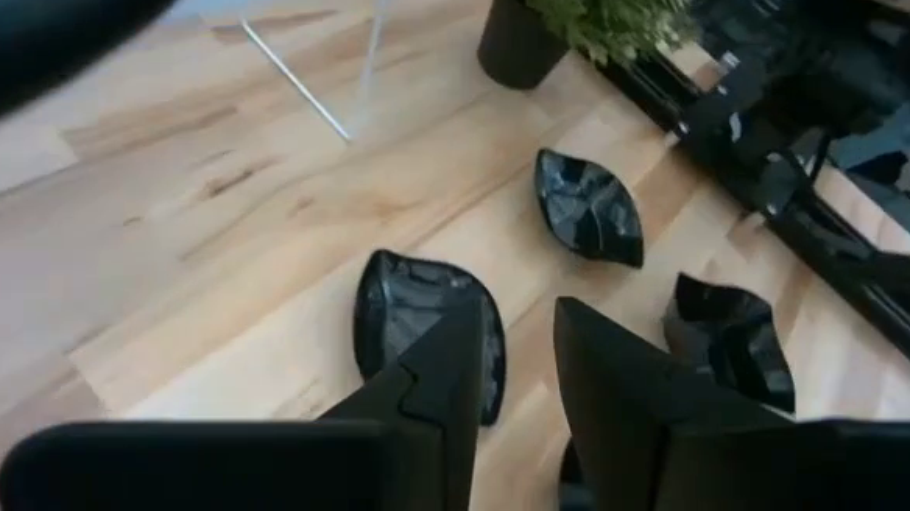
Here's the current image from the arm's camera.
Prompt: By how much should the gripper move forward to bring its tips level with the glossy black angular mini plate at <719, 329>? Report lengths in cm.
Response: 20.7 centimetres

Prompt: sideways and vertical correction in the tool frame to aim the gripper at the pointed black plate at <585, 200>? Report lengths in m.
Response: Right 0.068 metres, then down 0.045 metres

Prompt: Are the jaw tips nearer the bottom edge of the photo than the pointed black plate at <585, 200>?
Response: Yes

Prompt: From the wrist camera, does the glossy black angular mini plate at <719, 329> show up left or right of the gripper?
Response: Right

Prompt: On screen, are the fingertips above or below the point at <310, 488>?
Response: Above

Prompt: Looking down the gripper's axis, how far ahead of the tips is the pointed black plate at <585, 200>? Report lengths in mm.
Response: 257 millimetres

